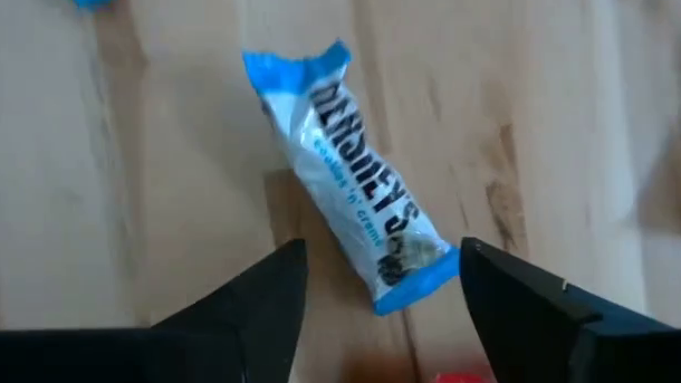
[request] Estimate the distance from the camera to the surface at (352, 165). [m] Digits only.
[reply] 0.101
[request] Not the pixel distance, the real one: how far is the surface at (63, 152) from the surface at (113, 6)? [m] Digits only.
[reply] 0.048
[request] What distance is there between the surface at (147, 207) and the surface at (645, 165)? [m] Digits only.
[reply] 0.173
[request] Between the surface at (673, 59) and the surface at (170, 193), how far is it? [m] Digits only.
[reply] 0.181
